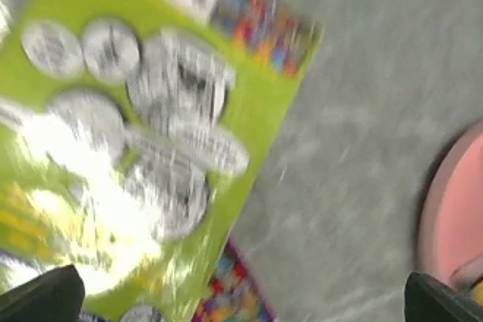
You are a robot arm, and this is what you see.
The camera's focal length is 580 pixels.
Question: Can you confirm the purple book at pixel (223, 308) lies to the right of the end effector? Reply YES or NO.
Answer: NO

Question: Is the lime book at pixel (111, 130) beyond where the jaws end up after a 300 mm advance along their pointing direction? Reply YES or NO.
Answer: NO

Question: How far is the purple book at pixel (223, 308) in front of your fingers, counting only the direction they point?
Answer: 84 mm

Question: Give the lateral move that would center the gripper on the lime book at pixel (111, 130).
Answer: 66 mm to the left

